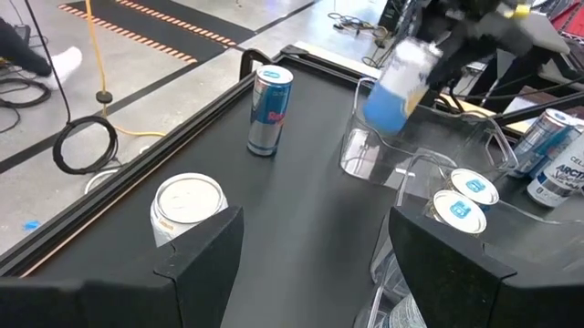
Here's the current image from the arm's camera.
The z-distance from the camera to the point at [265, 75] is 16.4 inches.
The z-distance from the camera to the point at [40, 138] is 59.7 inches.
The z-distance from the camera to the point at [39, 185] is 52.0 inches.
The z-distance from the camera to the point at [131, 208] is 14.8 inches.
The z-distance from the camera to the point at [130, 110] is 72.6 inches.
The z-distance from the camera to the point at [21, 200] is 49.2 inches.
